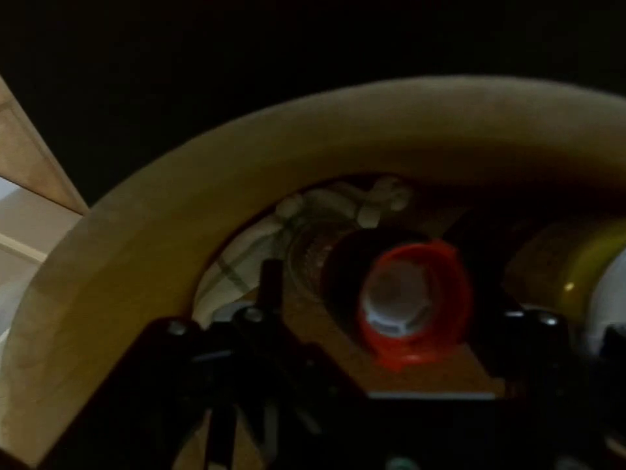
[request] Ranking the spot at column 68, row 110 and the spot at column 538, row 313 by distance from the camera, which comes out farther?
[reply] the spot at column 68, row 110
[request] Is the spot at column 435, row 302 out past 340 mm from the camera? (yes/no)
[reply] no
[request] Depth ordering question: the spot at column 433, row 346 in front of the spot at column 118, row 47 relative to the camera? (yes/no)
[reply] yes
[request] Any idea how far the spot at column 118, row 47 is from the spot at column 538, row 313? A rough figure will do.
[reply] 245 mm
